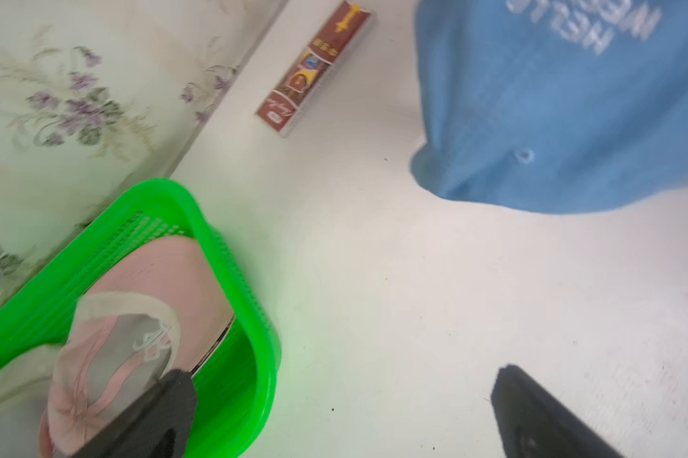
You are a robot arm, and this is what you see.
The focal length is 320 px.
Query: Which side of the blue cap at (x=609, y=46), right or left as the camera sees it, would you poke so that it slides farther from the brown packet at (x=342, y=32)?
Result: Left
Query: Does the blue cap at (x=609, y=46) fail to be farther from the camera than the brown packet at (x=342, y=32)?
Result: Yes
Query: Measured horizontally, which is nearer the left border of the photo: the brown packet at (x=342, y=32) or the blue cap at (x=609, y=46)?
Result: The brown packet
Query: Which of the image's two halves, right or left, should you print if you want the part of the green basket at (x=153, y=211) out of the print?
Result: Right
